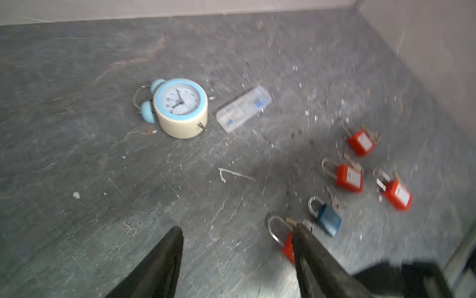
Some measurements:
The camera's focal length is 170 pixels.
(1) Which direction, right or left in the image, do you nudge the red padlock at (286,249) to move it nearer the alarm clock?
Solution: Left.
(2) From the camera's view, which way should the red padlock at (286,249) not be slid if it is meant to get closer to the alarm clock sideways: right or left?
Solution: Right.
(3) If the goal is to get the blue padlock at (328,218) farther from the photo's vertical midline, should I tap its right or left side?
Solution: Left.
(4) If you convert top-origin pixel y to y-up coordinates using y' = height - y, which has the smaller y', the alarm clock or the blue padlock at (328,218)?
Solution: The blue padlock.
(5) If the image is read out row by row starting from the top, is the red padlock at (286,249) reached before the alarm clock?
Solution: No.
